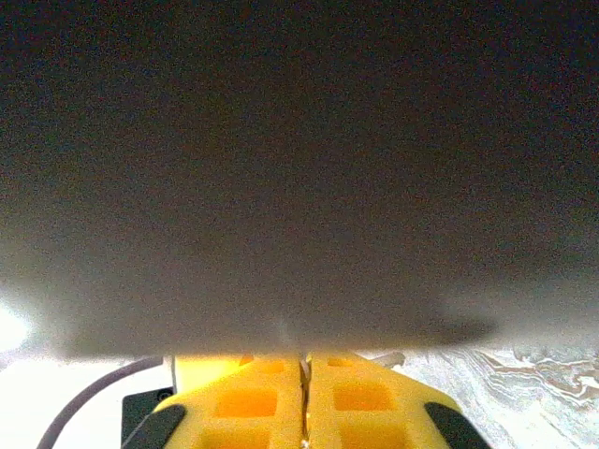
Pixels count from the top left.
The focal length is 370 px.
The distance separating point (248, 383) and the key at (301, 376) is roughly 0.4 in.
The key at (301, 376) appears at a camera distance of 2.9 in.
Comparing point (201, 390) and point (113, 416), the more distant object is point (113, 416).
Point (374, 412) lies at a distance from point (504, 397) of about 5.9 in.
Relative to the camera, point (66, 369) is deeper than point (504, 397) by 19.8 in.
